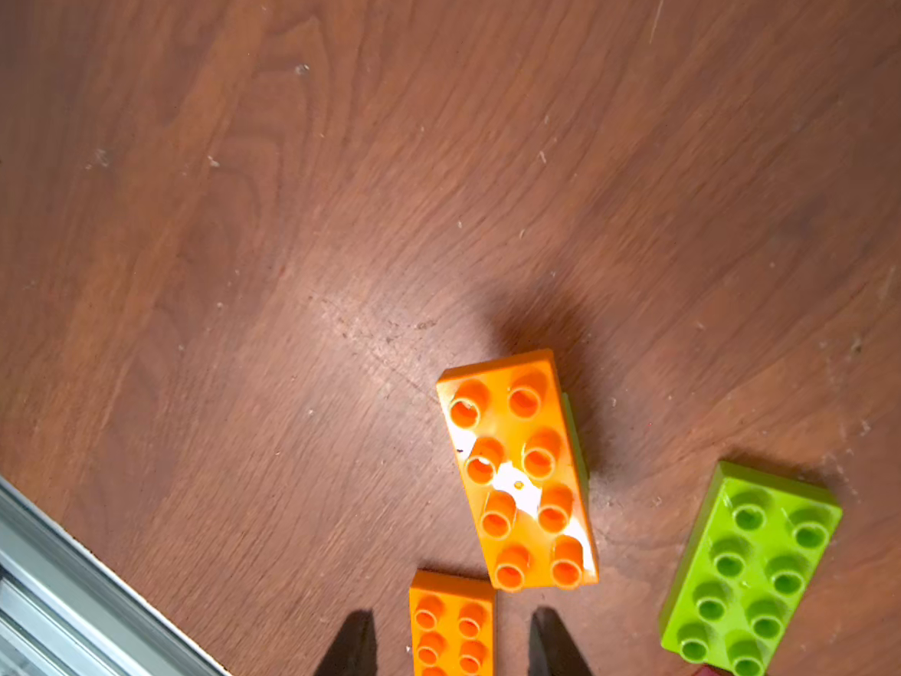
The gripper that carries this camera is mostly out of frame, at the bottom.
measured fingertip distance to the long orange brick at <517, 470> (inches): 2.1
